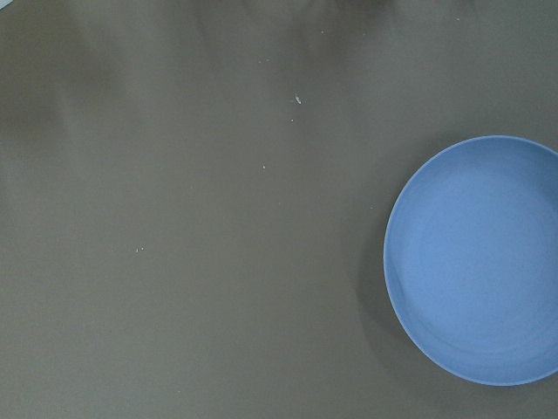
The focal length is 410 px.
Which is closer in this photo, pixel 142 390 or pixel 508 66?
pixel 142 390

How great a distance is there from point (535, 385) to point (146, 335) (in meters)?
0.36

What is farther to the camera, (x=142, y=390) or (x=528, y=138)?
(x=528, y=138)

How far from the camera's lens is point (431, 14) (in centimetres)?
40.0

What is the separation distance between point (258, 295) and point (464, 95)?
27.8 centimetres

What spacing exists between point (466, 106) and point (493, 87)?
36 mm

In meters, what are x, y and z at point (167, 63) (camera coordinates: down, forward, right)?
(-0.136, 0.372, -0.102)

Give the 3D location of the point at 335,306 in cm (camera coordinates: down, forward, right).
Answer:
(8.7, 37.2, 5.1)

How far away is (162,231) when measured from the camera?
0.36m

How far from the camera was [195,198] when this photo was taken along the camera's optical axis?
1.204 ft

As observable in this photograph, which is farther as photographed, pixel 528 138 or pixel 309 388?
pixel 528 138

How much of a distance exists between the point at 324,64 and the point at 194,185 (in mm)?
168

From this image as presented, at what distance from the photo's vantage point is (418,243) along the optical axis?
1.215 feet

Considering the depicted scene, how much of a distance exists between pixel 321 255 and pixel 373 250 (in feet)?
0.16

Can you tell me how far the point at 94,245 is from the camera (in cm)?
35.6

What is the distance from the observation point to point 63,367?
0.35 m

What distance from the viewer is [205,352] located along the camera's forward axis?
0.36 meters

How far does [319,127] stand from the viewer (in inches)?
15.02

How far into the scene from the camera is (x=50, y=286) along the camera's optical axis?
35.1 cm

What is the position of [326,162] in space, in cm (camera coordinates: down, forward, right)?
(-4.6, 38.0, 4.4)

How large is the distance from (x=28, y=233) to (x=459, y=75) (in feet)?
1.40
